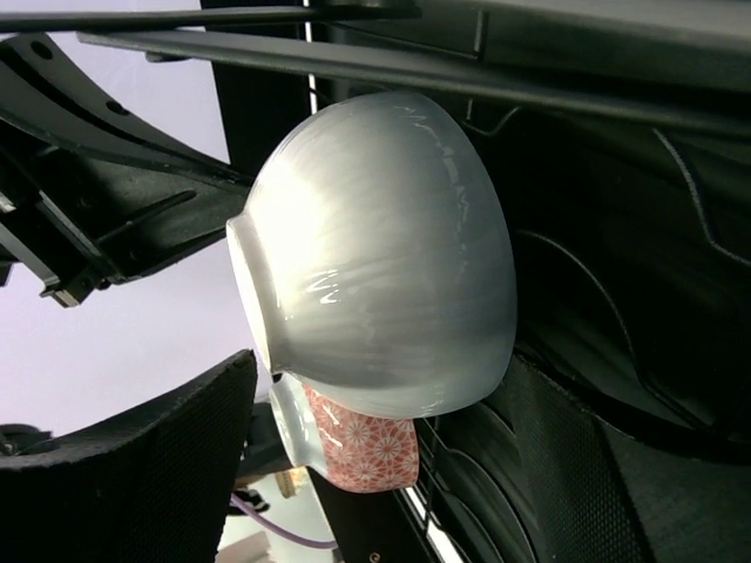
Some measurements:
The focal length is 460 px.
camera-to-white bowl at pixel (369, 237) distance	0.114 metres
